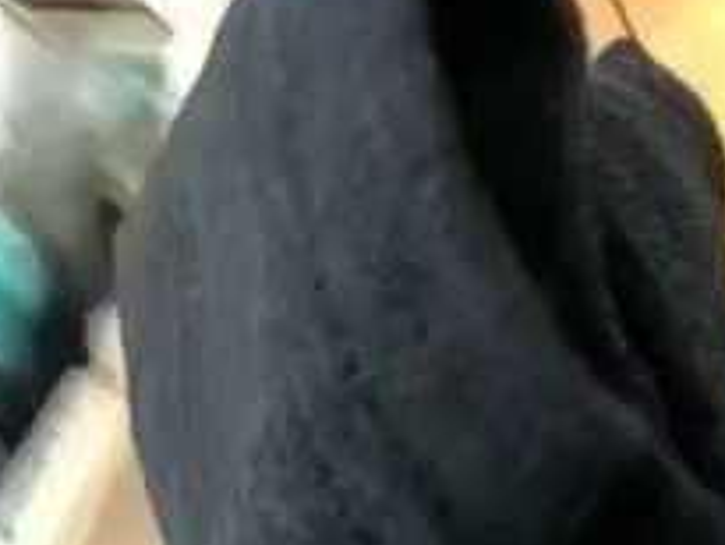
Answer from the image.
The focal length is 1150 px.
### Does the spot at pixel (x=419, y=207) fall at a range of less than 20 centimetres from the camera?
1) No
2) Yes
2) Yes

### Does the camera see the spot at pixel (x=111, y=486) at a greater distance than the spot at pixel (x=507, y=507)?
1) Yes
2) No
1) Yes

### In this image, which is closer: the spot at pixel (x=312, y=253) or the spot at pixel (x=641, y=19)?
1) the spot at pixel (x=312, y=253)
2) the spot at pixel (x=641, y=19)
1) the spot at pixel (x=312, y=253)

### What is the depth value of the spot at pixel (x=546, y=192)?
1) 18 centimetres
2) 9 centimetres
2) 9 centimetres

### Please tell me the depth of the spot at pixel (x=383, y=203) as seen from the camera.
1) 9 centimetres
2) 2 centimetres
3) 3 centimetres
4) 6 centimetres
1) 9 centimetres

